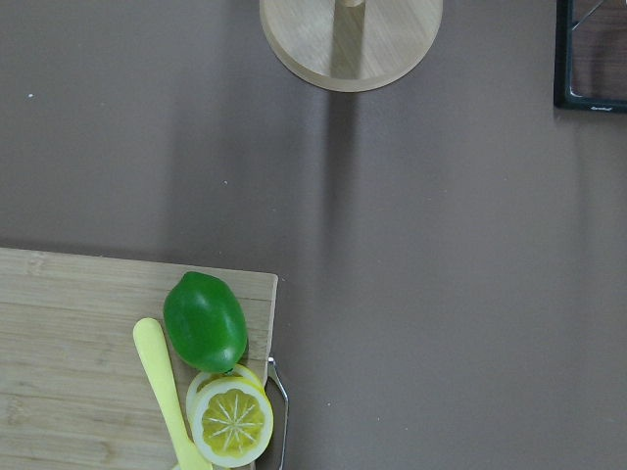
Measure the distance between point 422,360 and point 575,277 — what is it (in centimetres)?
13.6

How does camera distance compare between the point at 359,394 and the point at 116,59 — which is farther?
the point at 116,59

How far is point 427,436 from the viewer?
0.343 metres

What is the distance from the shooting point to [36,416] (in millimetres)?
338

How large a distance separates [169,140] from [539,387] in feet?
1.148

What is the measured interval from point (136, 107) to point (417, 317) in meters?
0.286

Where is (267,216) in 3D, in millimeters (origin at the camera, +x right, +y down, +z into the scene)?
(-38, -13, 364)

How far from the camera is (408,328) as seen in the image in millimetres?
352

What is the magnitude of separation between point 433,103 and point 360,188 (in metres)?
0.093

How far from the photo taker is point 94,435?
335 mm

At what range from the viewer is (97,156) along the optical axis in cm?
37.3

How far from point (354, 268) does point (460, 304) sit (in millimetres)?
87

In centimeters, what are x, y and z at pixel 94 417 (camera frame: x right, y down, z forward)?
(-16.4, 13.7, 33.7)

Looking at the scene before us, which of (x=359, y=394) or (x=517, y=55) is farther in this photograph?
(x=517, y=55)

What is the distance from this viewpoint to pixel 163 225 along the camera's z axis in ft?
1.198

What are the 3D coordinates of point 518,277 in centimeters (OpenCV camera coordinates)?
(15.9, 3.4, 35.4)

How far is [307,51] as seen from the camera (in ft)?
1.196

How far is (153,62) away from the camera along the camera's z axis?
379mm

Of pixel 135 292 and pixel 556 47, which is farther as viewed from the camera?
pixel 556 47

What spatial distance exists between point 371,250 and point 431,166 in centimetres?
8.3

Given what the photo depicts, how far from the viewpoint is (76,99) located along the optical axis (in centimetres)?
37.8
